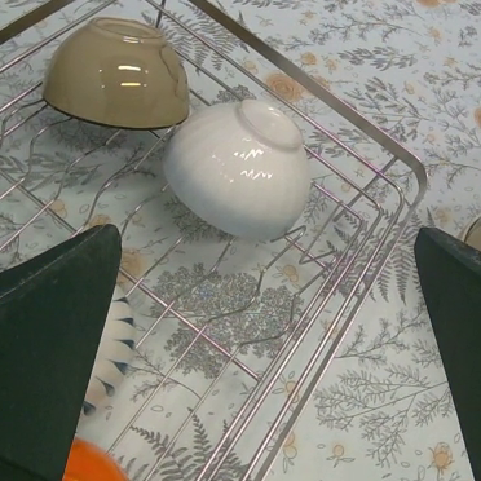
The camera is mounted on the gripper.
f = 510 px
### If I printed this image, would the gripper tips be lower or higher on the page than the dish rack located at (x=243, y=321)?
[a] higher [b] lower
[a] higher

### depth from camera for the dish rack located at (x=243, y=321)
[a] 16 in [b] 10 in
[a] 16 in

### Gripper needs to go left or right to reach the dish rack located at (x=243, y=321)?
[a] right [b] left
[b] left

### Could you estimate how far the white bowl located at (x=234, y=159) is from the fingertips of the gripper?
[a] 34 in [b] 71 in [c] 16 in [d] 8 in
[d] 8 in

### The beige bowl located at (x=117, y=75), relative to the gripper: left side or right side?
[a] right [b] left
[b] left

